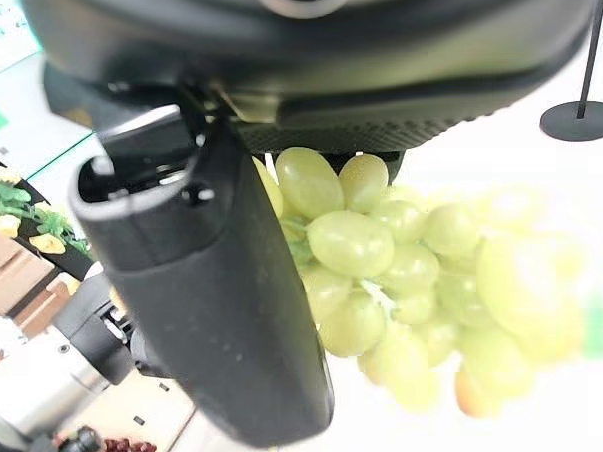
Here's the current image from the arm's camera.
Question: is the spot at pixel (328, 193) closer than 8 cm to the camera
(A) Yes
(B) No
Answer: (B) No

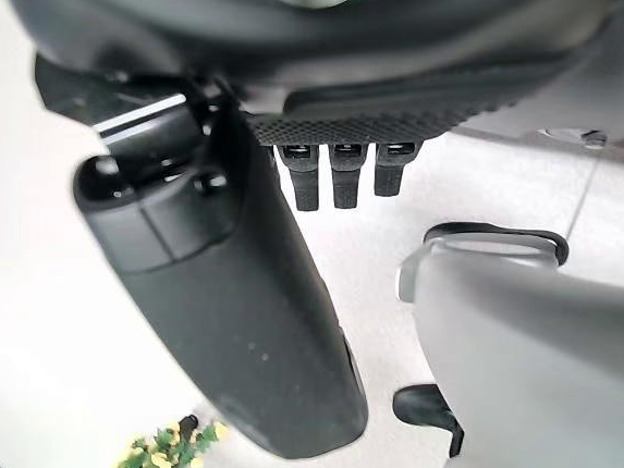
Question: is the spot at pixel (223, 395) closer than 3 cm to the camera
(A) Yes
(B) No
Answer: (B) No

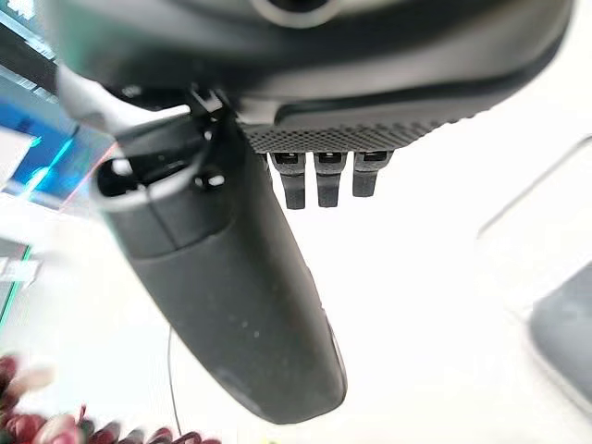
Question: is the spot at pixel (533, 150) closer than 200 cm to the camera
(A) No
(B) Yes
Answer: (B) Yes

